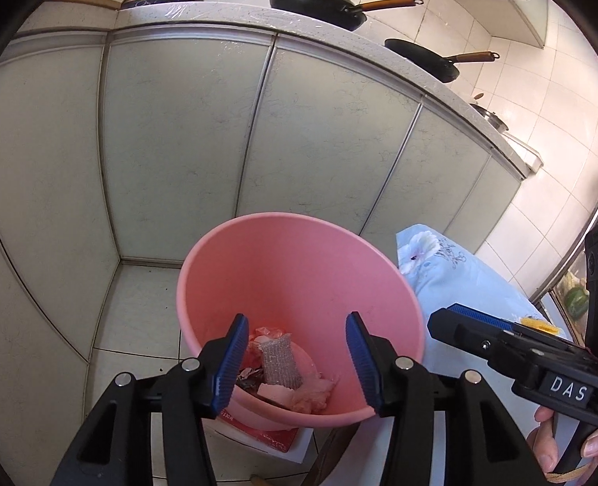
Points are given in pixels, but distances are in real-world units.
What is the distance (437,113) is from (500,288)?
0.484 metres

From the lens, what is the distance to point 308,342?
0.364m

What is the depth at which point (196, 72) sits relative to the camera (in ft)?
1.215

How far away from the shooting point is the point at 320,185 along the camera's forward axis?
0.618 m

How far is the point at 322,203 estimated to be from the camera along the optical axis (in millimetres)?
658

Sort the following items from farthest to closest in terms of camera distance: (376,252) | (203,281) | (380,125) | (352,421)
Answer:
1. (380,125)
2. (376,252)
3. (203,281)
4. (352,421)

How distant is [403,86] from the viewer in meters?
0.459

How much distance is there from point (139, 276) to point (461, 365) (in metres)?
0.818

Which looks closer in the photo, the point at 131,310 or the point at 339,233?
the point at 339,233

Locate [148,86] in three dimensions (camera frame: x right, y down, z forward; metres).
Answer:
(-0.317, -0.340, 0.354)

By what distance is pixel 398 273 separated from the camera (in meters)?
0.245

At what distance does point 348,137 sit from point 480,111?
2.168 ft

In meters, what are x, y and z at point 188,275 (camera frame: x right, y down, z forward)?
(-0.084, 0.024, 0.169)

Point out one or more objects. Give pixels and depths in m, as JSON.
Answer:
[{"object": "pink plastic bucket", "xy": [301, 266], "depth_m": 0.304}, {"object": "red-and-white box", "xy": [268, 437], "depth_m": 0.261}]

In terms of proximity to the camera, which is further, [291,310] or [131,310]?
[131,310]

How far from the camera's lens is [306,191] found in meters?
0.624

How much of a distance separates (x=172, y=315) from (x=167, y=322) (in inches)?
1.00

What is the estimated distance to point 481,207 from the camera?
2.608ft
